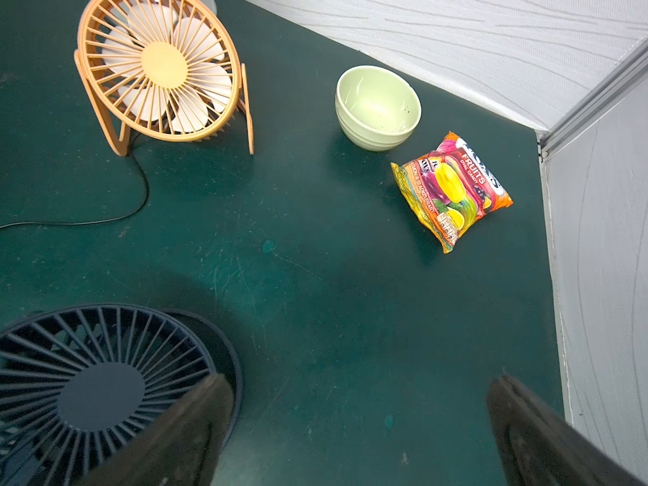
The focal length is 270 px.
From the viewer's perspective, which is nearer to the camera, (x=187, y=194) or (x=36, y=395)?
(x=36, y=395)

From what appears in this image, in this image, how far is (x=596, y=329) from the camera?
1.117 ft

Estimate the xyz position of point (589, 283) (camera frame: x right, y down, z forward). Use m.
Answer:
(0.396, 0.056, 0.364)

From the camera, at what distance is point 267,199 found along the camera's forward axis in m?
0.350

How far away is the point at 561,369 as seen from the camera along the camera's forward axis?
32.8 cm

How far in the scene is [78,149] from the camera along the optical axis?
33.8cm

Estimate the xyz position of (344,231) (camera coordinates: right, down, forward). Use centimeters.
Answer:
(2.9, -1.4, 34.8)

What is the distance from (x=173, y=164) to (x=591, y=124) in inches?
26.23

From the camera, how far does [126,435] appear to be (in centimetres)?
17.0

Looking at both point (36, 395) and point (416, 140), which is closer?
point (36, 395)

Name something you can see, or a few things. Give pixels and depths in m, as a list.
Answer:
- navy fan [82, 387]: 0.174 m

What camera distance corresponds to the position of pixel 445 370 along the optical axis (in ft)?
0.984

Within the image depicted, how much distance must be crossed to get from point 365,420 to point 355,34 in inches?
22.16

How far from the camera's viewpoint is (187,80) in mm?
293

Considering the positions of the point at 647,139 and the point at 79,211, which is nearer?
the point at 79,211

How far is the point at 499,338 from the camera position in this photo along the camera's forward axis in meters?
0.324

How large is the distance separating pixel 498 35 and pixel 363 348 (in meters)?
0.506

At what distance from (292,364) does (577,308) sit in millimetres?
424
